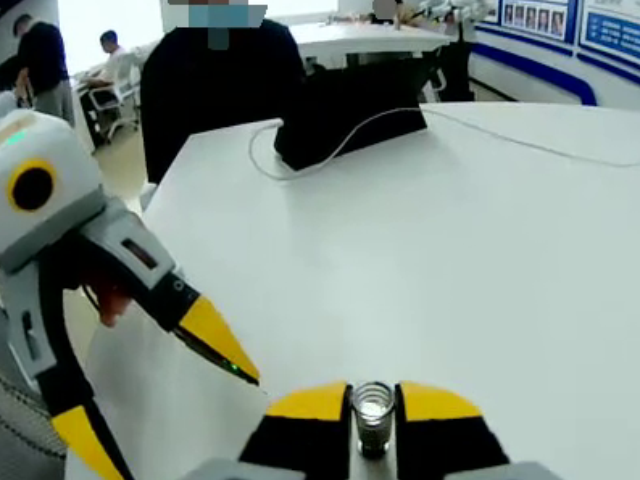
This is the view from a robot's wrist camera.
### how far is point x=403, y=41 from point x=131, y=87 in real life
My estimate is 10.5 feet.

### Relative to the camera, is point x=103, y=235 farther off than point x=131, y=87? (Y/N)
N

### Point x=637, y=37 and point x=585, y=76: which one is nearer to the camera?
I'd say point x=637, y=37.

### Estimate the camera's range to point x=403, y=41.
Approximately 5.4 feet.

